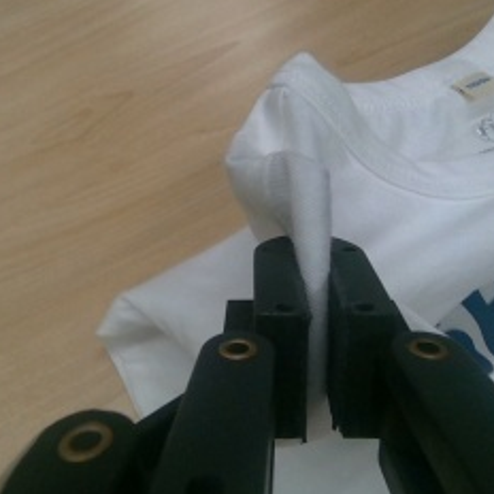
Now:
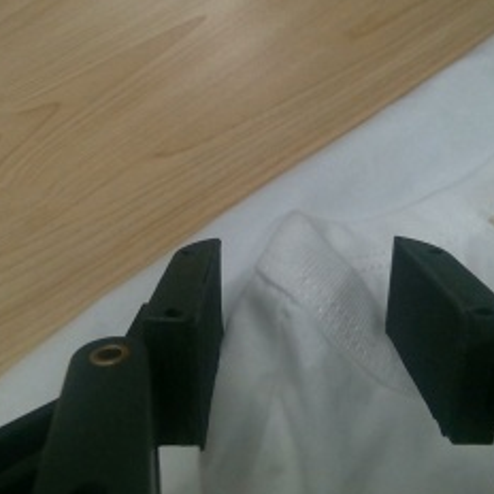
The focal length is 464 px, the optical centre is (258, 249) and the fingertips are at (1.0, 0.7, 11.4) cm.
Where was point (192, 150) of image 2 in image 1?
[226, 129]
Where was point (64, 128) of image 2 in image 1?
[136, 109]
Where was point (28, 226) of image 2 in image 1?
[111, 169]
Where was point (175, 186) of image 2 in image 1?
[212, 151]
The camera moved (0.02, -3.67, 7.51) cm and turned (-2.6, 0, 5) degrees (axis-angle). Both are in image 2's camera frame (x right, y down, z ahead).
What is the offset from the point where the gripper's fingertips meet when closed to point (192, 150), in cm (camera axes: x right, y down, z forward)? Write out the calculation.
Same point in image 1: (226, 129)
Lens distortion: small
With the camera's turn undone = (226, 129) rotated by (2.6, 0, -5) degrees = (214, 110)
Shift in y = 110 - 150 = -40 px
Pixels from centre = 110 - 249 = -139 px
Depth = (focal length * move down - pixels from centre * move ahead) / shift = (464 * (-3.67) - (-139) * 7.51) / (-40) = (-1702.88 - (-1043.89)) / (-40) = -658.99 / (-40) = 16.5 cm
Right of the camera = (x - centre x) * depth / focal length = (192 - 258) * 16.5 / 464 = -2.3 cm
Down from the camera = (y - centre y) * depth / focal length = (150 - 249) * 16.5 / 464 = -3.5 cm
Offset = (right, down, depth) - fingertips = (-2.3, -3.5, 16.5) - (1.0, 0.7, 11.4) = (-3.3, -4.2, 5.1) cm
Is that point where the fingertips would close? no
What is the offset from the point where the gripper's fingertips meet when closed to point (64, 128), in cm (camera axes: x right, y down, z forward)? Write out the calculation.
Same point in image 1: (136, 109)
Lens distortion: small
With the camera's turn undone = (136, 109) rotated by (2.6, 0, -5) degrees = (121, 97)
Shift in x = 121 - 64 = 57 px
Pixels from centre = 121 - 258 = -137 px
Depth = (focal length * move right - pixels from centre * move ahead) / shift = (464 * 0.02 - (-137) * 7.51) / 57 = (9.28 - (-1028.87)) / 57 = 1038.15 / 57 = 18.2 cm
Right of the camera = (x - centre x) * depth / focal length = (64 - 258) * 18.2 / 464 = -7.6 cm
Down from the camera = (y - centre y) * depth / focal length = (128 - 249) * 18.2 / 464 = -4.7 cm
Offset = (right, down, depth) - fingertips = (-7.6, -4.7, 18.2) - (1.0, 0.7, 11.4) = (-8.6, -5.4, 6.8) cm
Is that point where the fingertips would close? no
